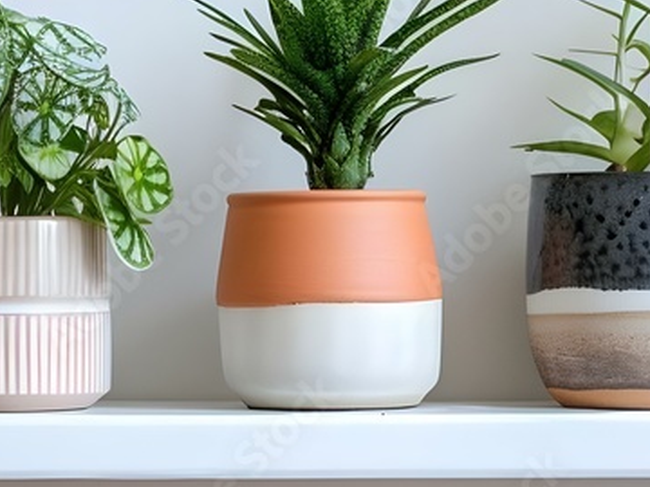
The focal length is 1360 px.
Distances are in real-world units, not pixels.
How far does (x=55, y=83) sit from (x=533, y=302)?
349 millimetres

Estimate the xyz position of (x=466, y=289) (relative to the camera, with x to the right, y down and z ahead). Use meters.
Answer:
(0.11, 0.03, 1.03)

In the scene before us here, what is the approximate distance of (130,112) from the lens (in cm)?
89

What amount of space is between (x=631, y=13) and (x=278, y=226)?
1.15 ft

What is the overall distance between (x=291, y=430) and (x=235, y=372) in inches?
3.4

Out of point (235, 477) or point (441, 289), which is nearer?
point (235, 477)

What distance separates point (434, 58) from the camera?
1.03 m

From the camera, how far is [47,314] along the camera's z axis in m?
0.86

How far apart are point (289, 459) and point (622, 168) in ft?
1.05

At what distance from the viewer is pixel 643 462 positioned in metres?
0.83

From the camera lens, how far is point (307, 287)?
0.86m

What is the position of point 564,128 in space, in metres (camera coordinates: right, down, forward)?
(0.18, -0.09, 1.04)

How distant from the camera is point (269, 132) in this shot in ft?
3.35

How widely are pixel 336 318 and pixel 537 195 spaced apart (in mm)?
174

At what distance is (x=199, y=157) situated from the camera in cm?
102

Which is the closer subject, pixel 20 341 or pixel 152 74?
pixel 20 341

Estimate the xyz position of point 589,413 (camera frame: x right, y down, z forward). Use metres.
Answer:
(0.16, 0.11, 0.85)

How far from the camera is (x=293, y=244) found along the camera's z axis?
0.87 m

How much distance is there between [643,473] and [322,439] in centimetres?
19

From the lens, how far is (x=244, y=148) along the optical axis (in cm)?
102

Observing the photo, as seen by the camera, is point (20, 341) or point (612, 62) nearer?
point (20, 341)
